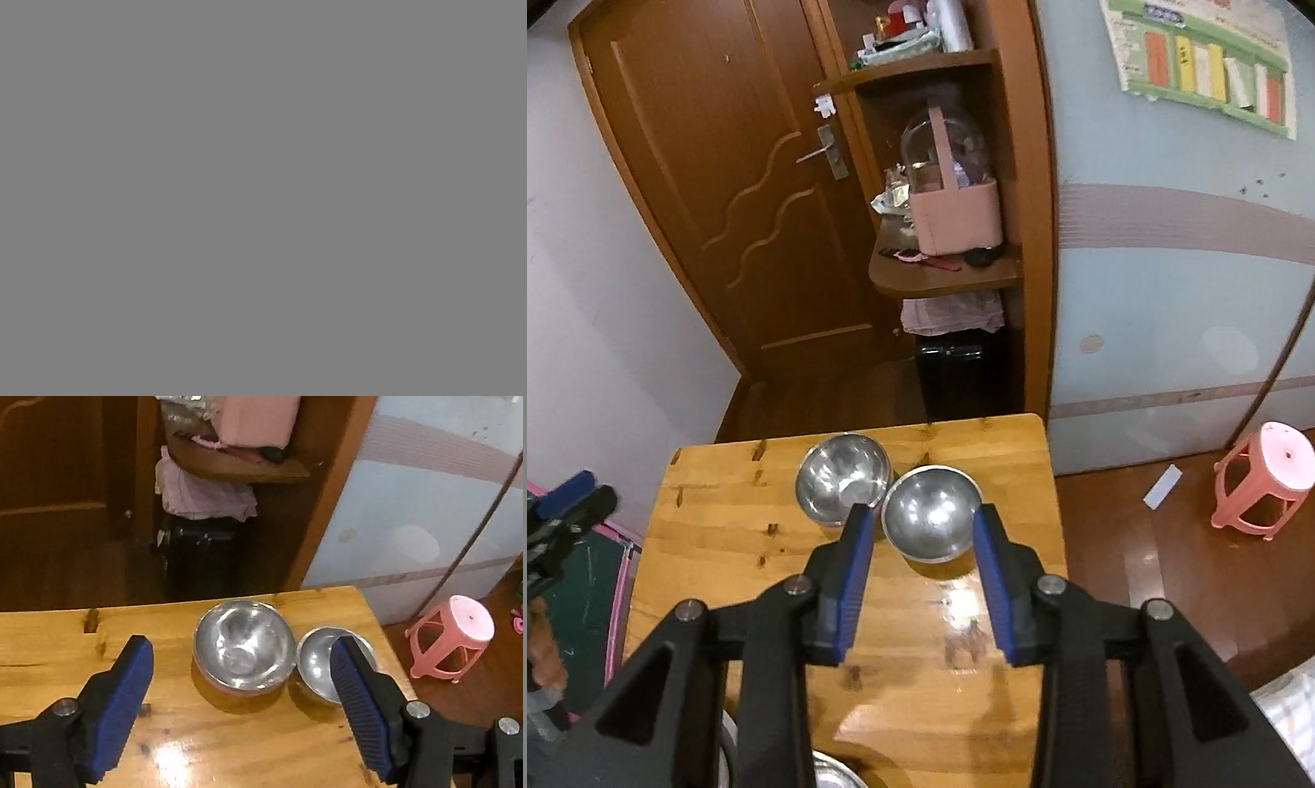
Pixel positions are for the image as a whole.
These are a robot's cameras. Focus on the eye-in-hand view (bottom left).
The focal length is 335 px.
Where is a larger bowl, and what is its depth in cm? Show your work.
Pixel: (243, 651)
Endpoints: (193, 647), (296, 647)
Apparent size = 296 - 193 = 103 px
Physical size ≈ 12.2 cm
Distance = focal length × physical size / apparent size = 335 × 12.2 / 103 = 39.7 cm
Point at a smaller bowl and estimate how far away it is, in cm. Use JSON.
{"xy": [321, 663], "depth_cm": 40.5}
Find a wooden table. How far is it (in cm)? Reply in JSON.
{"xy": [48, 678], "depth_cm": 35.6}
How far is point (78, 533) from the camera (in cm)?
136.9
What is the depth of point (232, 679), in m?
0.354
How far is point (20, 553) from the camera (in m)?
1.294
